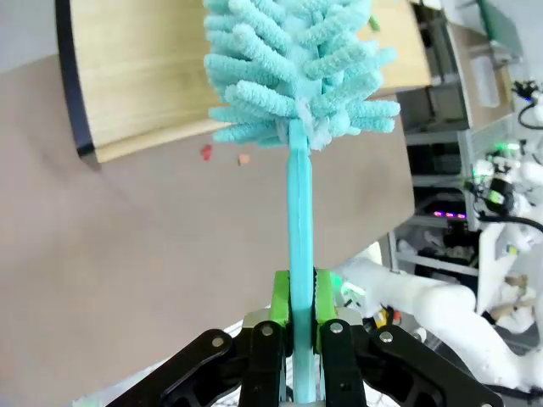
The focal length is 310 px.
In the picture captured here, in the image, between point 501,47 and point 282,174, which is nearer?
point 282,174

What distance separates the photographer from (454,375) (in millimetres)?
72

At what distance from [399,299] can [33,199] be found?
89.1cm

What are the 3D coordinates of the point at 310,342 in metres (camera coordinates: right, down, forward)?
(0.016, 0.056, 0.120)

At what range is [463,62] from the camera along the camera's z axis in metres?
1.32

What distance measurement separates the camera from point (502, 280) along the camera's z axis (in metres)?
1.94

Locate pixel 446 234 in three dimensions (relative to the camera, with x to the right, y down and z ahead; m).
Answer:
(1.501, 0.225, 2.357)

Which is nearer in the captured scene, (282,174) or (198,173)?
(198,173)

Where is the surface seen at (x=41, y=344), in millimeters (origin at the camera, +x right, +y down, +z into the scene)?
(-414, 245, 403)

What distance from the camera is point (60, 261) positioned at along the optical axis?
0.43 m

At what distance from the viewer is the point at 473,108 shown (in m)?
1.38

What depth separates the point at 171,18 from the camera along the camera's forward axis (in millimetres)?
177

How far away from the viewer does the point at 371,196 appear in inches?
31.41

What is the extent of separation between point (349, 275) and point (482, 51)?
170.7 centimetres

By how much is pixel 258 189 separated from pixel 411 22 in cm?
41.6

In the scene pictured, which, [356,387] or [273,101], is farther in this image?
[273,101]

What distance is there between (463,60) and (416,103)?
0.98 m

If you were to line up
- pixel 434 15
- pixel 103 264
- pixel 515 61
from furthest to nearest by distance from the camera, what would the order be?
1. pixel 515 61
2. pixel 434 15
3. pixel 103 264

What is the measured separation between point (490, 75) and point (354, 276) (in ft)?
5.24

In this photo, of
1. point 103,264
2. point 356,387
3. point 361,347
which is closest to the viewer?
point 356,387

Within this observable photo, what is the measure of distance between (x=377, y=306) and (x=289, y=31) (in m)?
0.93

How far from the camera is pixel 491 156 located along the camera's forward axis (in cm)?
168.4

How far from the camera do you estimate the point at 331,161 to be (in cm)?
71.1
